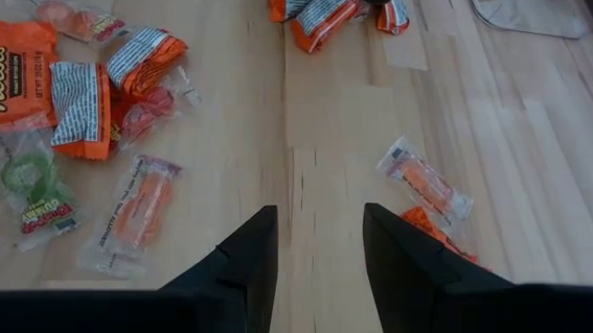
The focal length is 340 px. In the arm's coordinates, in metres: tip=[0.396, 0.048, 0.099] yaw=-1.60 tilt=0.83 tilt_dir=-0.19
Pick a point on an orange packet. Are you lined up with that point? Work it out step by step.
Orange packet: pixel (6, 49)
Spot straight below the gripper: (265, 269)
Gap right in the picture ~ -0.173 m
Gap up in the picture ~ 0.124 m
Picture right, in the arm's axes = (cos(yaw), sin(yaw)) = (cos(-1.60), sin(-1.60)) = (-0.029, -1.000)
Picture up, in the arm's axes = (-sin(yaw), cos(yaw)) = (1.000, -0.029)
Move = gap right * picture right + gap up * picture up = -0.173 * (-0.029, -1.000) + 0.124 * (1.000, -0.029) = (0.129, 0.169) m
Goal = tip + move = (0.396, 0.048) + (0.129, 0.169) = (0.525, 0.217) m
Length of the move = sqrt(0.129**2 + 0.169**2) = 0.213 m
Lined up (within 0.02 m)? 0.213 >= 0.02, so no
